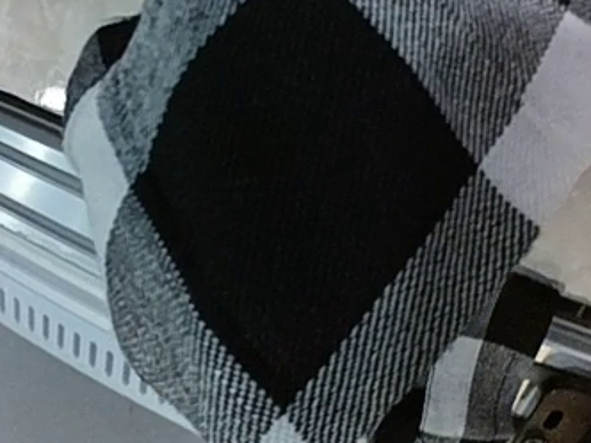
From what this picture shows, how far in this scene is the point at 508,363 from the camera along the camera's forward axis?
8.64 inches

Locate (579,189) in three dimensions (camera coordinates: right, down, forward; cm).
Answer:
(10.1, -0.9, 20.0)

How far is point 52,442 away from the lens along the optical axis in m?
0.362

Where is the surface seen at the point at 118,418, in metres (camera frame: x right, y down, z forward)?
(-0.098, 0.115, 0.326)

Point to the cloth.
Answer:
[380, 73]

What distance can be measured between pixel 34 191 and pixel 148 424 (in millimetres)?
141

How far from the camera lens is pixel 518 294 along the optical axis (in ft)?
0.707

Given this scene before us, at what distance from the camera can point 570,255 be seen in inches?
8.28

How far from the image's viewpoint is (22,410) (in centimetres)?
36.1

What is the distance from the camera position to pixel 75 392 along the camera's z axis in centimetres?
33.1

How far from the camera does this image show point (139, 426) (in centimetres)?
32.2

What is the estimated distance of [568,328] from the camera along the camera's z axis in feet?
0.722

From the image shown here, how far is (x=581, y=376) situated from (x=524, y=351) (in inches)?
1.29
